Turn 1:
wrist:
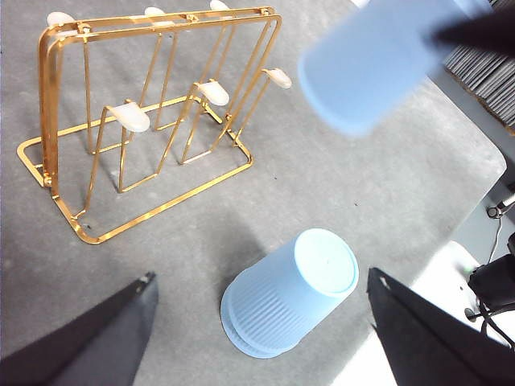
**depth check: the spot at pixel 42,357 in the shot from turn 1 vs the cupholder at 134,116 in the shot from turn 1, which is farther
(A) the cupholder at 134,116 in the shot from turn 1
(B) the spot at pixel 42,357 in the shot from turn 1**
(A) the cupholder at 134,116 in the shot from turn 1

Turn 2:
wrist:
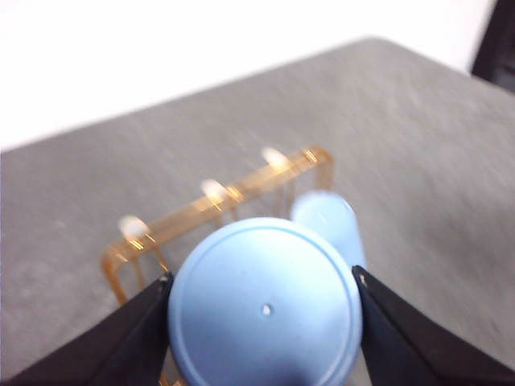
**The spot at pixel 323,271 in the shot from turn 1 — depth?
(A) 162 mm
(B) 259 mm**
(B) 259 mm

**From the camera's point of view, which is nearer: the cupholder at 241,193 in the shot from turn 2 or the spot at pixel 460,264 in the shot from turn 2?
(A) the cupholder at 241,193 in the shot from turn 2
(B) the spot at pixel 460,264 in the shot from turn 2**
(A) the cupholder at 241,193 in the shot from turn 2

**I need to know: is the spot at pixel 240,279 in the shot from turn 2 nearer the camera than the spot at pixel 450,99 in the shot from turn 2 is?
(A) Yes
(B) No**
(A) Yes

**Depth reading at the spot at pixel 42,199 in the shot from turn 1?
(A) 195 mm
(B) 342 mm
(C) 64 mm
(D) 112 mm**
(B) 342 mm

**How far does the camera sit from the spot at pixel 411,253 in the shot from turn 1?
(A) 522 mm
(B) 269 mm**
(A) 522 mm

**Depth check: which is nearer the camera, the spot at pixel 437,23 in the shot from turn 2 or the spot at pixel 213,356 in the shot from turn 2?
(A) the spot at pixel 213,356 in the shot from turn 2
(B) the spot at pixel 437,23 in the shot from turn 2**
(A) the spot at pixel 213,356 in the shot from turn 2

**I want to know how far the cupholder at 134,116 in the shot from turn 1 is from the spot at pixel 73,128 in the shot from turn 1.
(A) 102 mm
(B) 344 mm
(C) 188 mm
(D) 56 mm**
(C) 188 mm

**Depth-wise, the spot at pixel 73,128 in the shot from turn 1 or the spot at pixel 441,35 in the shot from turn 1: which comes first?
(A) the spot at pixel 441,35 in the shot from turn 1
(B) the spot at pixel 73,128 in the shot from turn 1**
(A) the spot at pixel 441,35 in the shot from turn 1

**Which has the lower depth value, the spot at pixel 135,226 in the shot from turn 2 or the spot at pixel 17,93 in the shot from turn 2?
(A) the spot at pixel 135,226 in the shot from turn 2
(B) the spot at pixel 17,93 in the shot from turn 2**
(A) the spot at pixel 135,226 in the shot from turn 2

